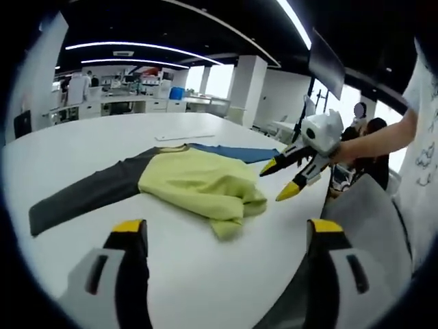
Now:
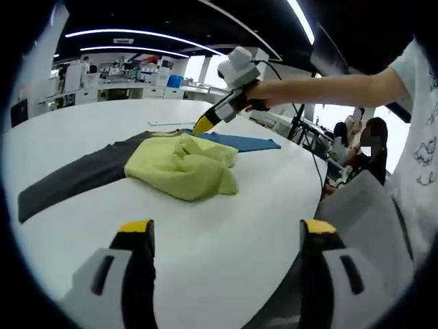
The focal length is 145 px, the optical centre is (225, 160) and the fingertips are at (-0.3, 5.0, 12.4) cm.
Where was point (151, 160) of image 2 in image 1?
[164, 176]
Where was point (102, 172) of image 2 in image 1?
[116, 188]
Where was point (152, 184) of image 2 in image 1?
[168, 200]
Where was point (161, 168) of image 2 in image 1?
[175, 184]
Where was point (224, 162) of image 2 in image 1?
[235, 175]
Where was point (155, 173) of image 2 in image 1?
[169, 188]
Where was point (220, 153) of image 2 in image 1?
[229, 166]
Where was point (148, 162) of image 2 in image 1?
[161, 177]
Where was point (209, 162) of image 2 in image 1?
[222, 177]
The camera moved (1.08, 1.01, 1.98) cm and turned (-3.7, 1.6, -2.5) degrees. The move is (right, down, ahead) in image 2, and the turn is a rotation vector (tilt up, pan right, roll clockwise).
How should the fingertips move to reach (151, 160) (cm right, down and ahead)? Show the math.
Match in image 1: (164, 176)
Lens distortion: small
Corrected for the turn = (164, 176) rotated by (3.7, -1.6, 2.5) degrees = (159, 164)
Parallax in x = 159 - 151 = 8 px, too small to triangulate
Depth: about 29.4 cm
Right of the camera: about -16.5 cm
Down from the camera: about 0.1 cm
From the fingertips = (right, down, depth) - fingertips = (-16.5, 0.1, 29.4) - (-0.3, 5.0, 12.4) = (-16.2, -4.9, 17.0) cm
Between the fingers? no
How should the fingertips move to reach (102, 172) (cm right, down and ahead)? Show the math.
Match in image 1: (116, 188)
Lens distortion: too large to triangulate
Depth: about 20.9 cm
Right of the camera: about -24.3 cm
Down from the camera: about 2.4 cm
From the fingertips = (right, down, depth) - fingertips = (-24.3, 2.4, 20.9) - (-0.3, 5.0, 12.4) = (-24.0, -2.6, 8.5) cm
Between the fingers? no
